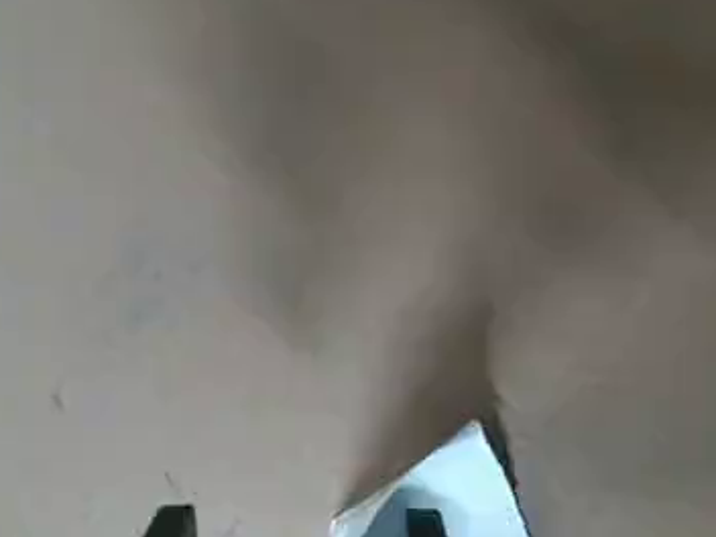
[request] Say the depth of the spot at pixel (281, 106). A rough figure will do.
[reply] ~18 cm
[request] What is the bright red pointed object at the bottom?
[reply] The pointed object at the bottom is white, not red.
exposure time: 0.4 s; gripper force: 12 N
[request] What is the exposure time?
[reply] The exposure time is 0.4 s.
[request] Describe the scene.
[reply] A plain beige-grey surface with a few faint marks fills most of the view, with soft shadows across it. At the bottom edge, a white, pointed, paper-like piece sticks up near the dark tips of a gripper.
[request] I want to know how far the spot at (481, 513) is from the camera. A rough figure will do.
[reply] ~19 cm
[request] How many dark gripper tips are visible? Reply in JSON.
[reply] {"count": 2}
